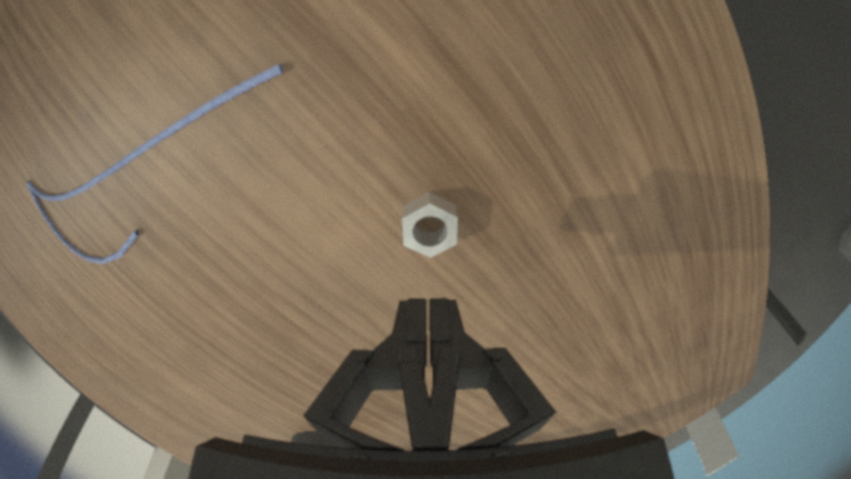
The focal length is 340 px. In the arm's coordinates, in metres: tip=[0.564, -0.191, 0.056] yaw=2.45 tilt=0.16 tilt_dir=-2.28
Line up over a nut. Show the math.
Nut: pixel (432, 238)
Spot straight below the gripper: (426, 246)
Gap right in the picture ≈ 0.003 m
Gap up in the picture ≈ 0.000 m
Picture right, in the arm's axes = (cos(yaw), sin(yaw)) = (cos(2.45), sin(2.45)) = (-0.770, 0.638)
Picture up, in the arm's axes = (-sin(yaw), cos(yaw)) = (-0.638, -0.770)
Move = gap right × picture right + gap up × picture up = 0.003 × (-0.770, 0.638) + 0.000 × (-0.638, -0.770) = (-0.002, 0.002) m
New position = tip + move = (0.564, -0.191) + (-0.002, 0.002) = (0.562, -0.189) m
Length of the move = √((-0.002)² + 0.002²) = 0.003 m
Lined up to begin with (within 0.02 m)? 0.003 < 0.02, so yes
